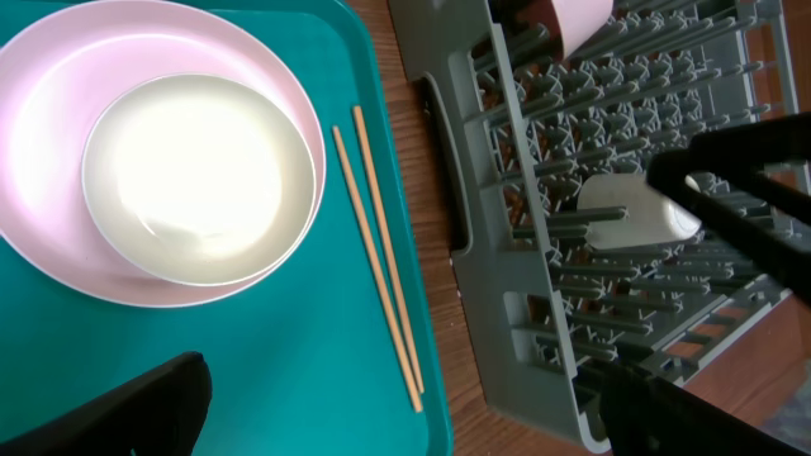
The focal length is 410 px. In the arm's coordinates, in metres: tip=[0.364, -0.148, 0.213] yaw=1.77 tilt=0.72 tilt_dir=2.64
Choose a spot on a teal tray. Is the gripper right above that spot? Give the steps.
Teal tray: pixel (292, 340)
Going straight down, the gripper lands at: (250, 296)
Gap right in the picture ≈ 0.029 m
Gap up in the picture ≈ -0.032 m
Picture right, in the arm's axes = (cos(yaw), sin(yaw)) = (cos(1.77), sin(1.77)) = (-0.198, 0.980)
Picture up, in the arm's axes = (-sin(yaw), cos(yaw)) = (-0.980, -0.198)
Move = gap right * picture right + gap up * picture up = 0.029 * (-0.198, 0.980) + (-0.032) * (-0.980, -0.198) = (0.026, 0.035) m
Target = tip + move = (0.364, -0.148) + (0.026, 0.035) = (0.390, -0.113) m
Distance to move = sqrt(0.026^2 + 0.035^2) = 0.044 m
Lined up (within 0.02 m)? 0.044 >= 0.02, so no
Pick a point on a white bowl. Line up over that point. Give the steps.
White bowl: pixel (198, 170)
Going straight down, the gripper lands at: (250, 296)
Gap right in the picture ≈ -0.036 m
Gap up in the picture ≈ 0.083 m
Picture right, in the arm's axes = (cos(yaw), sin(yaw)) = (cos(1.77), sin(1.77)) = (-0.198, 0.980)
Picture up, in the arm's axes = (-sin(yaw), cos(yaw)) = (-0.980, -0.198)
Move = gap right * picture right + gap up * picture up = -0.036 * (-0.198, 0.980) + 0.083 * (-0.980, -0.198) = (-0.074, -0.052) m
Target = tip + move = (0.364, -0.148) + (-0.074, -0.052) = (0.290, -0.200) m
Distance to move = sqrt((-0.074)^2 + (-0.052)^2) = 0.090 m
Lined up to begin with (within 0.02 m)? 0.090 >= 0.02, so no
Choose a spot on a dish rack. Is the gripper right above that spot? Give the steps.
Dish rack: pixel (663, 328)
Going straight down, the gripper lands at: (250, 296)
Gap right in the picture ≈ 0.377 m
Gap up in the picture ≈ -0.040 m
Picture right, in the arm's axes = (cos(yaw), sin(yaw)) = (cos(1.77), sin(1.77)) = (-0.198, 0.980)
Picture up, in the arm's axes = (-sin(yaw), cos(yaw)) = (-0.980, -0.198)
Move = gap right * picture right + gap up * picture up = 0.377 * (-0.198, 0.980) + (-0.040) * (-0.980, -0.198) = (-0.035, 0.377) m
Target = tip + move = (0.364, -0.148) + (-0.035, 0.377) = (0.329, 0.229) m
Distance to move = sqrt((-0.035)^2 + 0.377^2) = 0.379 m
Lined up (within 0.02 m)? 0.379 >= 0.02, so no
